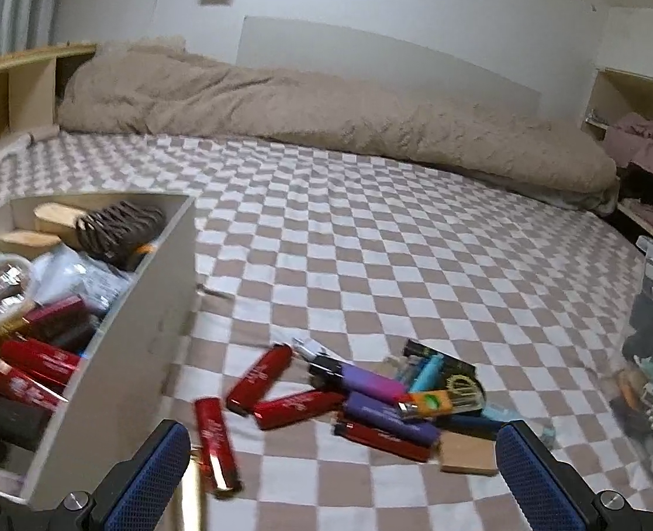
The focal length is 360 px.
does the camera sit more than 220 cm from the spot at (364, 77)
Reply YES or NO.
NO

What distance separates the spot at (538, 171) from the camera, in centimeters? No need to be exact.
94 cm

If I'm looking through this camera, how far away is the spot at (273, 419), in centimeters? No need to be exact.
25 cm

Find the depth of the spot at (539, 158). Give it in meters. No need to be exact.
0.94 m

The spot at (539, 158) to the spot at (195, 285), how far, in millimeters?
1035 mm

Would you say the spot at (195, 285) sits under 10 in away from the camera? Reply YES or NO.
NO

